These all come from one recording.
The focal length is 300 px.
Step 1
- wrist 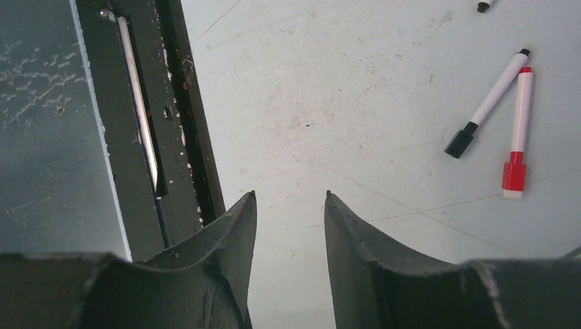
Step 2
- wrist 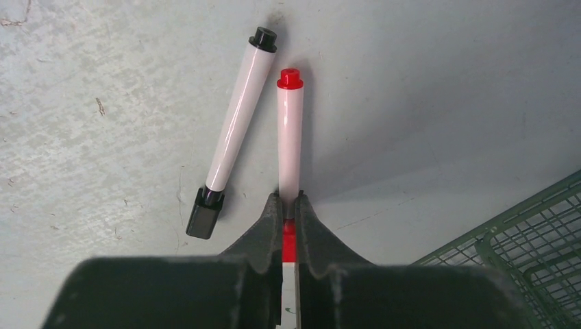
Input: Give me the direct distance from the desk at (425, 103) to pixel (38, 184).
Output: ~0.181 m
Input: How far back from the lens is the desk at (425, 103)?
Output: I'd say 0.119 m.
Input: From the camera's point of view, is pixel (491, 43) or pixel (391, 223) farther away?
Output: Pixel (391, 223) is farther.
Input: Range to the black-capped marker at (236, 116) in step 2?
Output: Maybe 0.113 m.
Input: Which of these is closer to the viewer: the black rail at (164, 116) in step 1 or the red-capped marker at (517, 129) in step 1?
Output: The red-capped marker.
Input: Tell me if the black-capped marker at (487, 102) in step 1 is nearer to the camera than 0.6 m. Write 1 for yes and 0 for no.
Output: 1
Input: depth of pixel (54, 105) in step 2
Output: 0.116 m or so.
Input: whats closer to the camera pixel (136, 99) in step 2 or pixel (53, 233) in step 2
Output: I'd say pixel (136, 99) in step 2.
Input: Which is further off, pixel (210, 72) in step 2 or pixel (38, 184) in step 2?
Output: Probably pixel (38, 184) in step 2.
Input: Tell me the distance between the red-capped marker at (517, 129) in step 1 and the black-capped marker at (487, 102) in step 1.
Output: It's about 0.034 m.
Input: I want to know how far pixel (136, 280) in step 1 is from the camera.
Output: 0.038 m, roughly.
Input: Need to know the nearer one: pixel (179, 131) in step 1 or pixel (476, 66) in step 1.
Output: Pixel (476, 66) in step 1 sits closer.
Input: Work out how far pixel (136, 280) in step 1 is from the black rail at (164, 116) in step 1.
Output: It comes to 0.359 m.
